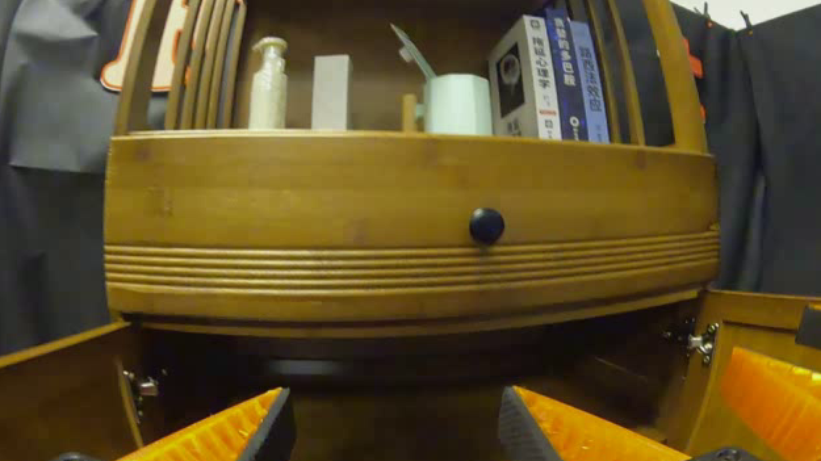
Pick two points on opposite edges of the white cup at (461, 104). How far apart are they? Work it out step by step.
Real span ~ 7.9 cm
Opposite edges: (421, 104), (490, 104)
Span in pixels = 490 - 421 = 69 px
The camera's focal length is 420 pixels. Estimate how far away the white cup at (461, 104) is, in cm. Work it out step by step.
Distance from the camera = focal length * real span / span in pixels = 420 * 7.9 / 69 = 48.1 cm
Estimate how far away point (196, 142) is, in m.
0.268
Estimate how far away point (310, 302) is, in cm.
27.6
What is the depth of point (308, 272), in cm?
27.6
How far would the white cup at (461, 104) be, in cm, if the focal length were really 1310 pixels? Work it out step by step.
Distance from the camera = focal length * real span / span in pixels = 1310 * 7.9 / 69 = 150.0 cm
